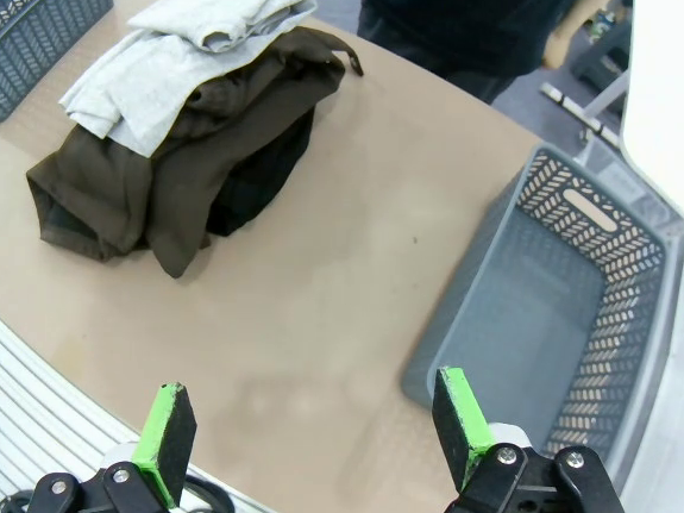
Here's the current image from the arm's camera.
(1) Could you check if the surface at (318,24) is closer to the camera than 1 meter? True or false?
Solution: true
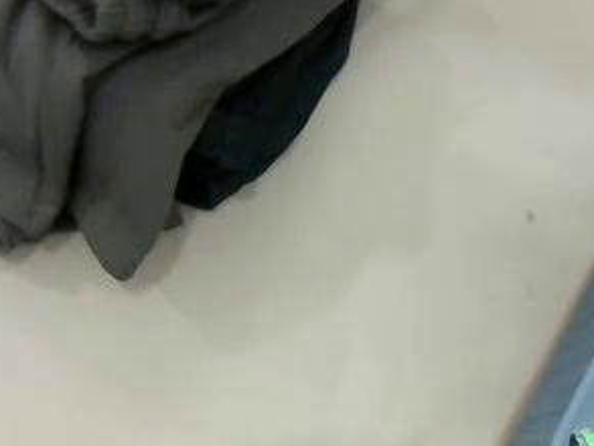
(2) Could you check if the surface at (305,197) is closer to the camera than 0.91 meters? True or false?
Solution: true
